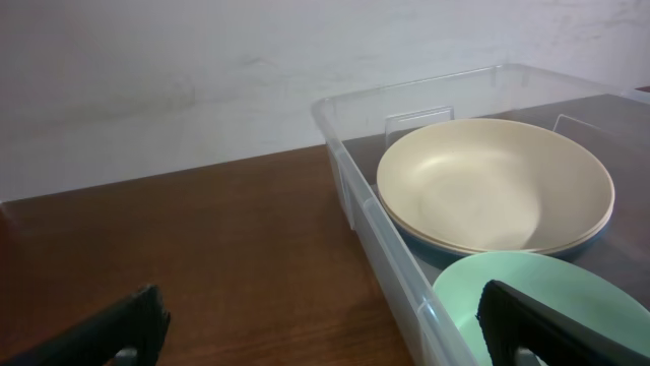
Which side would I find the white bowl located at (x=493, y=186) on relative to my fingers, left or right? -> right
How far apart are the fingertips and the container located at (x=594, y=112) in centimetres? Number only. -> 37.0
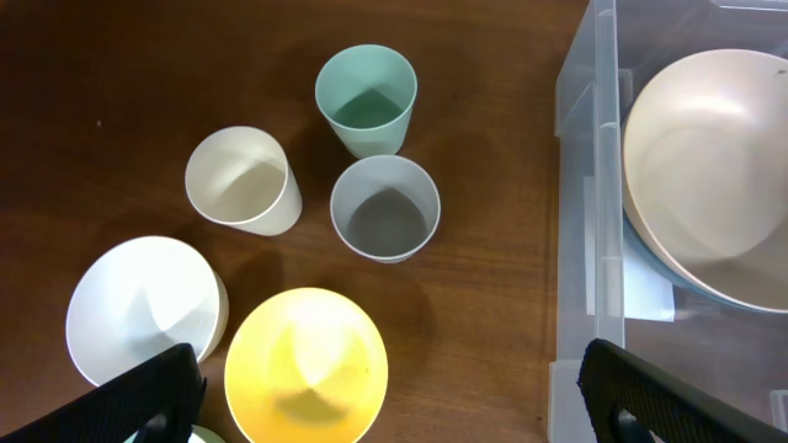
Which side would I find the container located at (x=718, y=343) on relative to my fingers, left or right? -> right
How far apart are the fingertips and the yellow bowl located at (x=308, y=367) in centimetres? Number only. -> 26.2
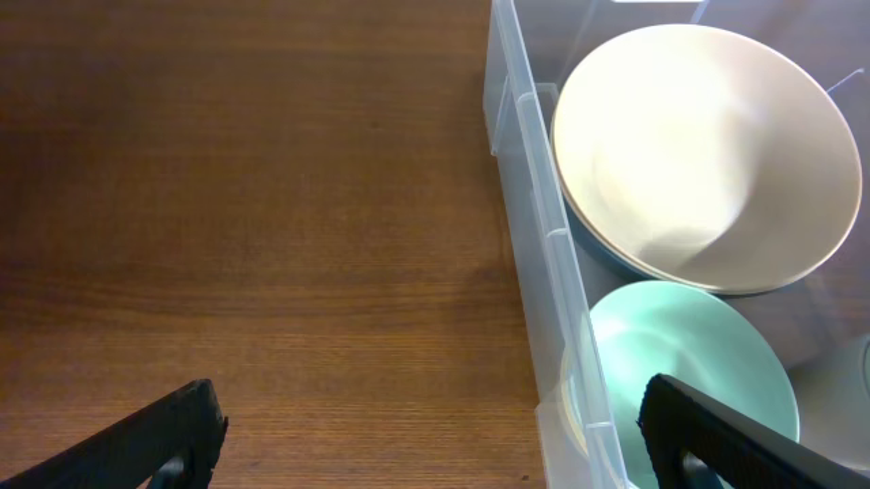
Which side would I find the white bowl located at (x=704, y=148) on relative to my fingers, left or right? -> right
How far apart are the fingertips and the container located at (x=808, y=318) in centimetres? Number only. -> 36.9
